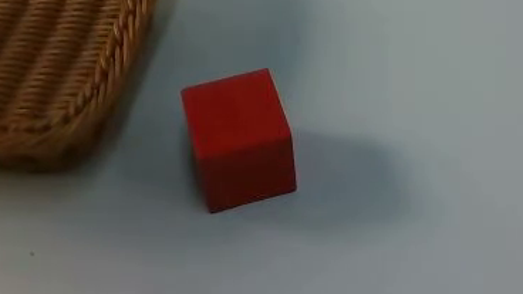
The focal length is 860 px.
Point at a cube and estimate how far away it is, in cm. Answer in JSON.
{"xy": [239, 141], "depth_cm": 43.6}
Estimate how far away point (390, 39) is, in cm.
55.0
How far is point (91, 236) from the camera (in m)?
0.463
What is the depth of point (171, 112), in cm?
51.8
